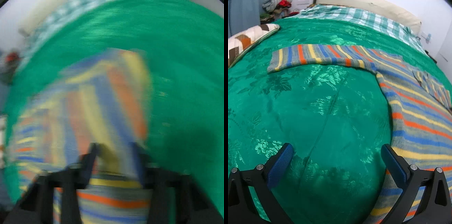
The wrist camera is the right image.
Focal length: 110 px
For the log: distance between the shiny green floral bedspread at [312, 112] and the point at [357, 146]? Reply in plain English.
The actual distance between the shiny green floral bedspread at [312, 112] and the point at [357, 146] is close to 7.5 centimetres.
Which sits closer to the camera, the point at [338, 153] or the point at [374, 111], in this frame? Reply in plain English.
Measured from the camera, the closer of the point at [338, 153] and the point at [374, 111] is the point at [338, 153].
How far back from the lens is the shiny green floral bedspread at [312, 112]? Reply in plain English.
Seen from the camera, the shiny green floral bedspread at [312, 112] lies at a depth of 14.0 centimetres.
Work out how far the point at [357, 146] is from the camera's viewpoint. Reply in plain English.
From the lens, the point at [357, 146] is about 12.7 centimetres away.
